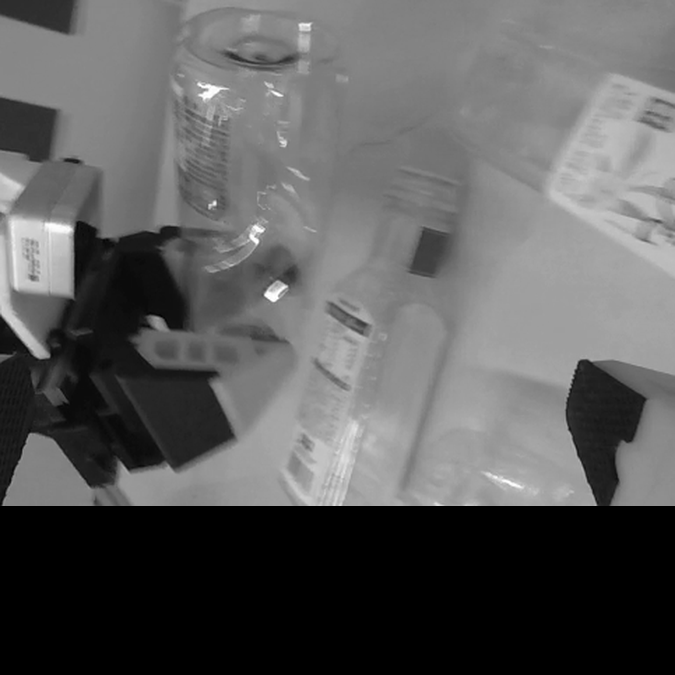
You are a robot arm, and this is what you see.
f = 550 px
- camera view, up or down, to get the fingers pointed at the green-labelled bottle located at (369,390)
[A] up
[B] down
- [B]
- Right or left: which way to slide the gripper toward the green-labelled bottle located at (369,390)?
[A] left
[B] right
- [B]
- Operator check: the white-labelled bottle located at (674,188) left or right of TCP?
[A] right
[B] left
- [A]
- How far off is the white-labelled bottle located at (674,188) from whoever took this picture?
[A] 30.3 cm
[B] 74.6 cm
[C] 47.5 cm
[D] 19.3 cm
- [D]
